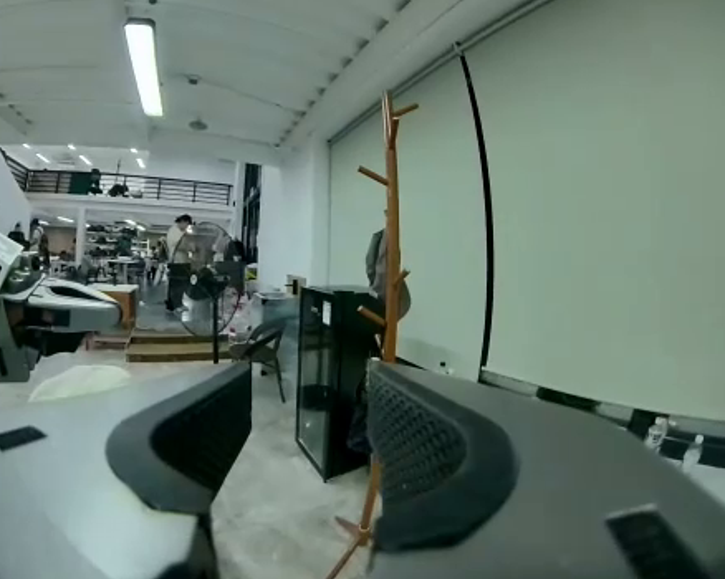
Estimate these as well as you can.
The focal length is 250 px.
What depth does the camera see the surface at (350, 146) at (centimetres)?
The range from the camera to the surface at (350, 146) is 226.2 cm.
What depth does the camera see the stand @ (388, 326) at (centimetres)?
The range from the camera to the stand @ (388, 326) is 69.8 cm.
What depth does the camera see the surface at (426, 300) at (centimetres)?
The range from the camera to the surface at (426, 300) is 169.8 cm.
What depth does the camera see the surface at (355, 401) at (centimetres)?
The range from the camera to the surface at (355, 401) is 128.4 cm.
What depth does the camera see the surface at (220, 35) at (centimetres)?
The range from the camera to the surface at (220, 35) is 108.7 cm.
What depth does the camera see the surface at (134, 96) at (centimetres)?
The range from the camera to the surface at (134, 96) is 142.3 cm.
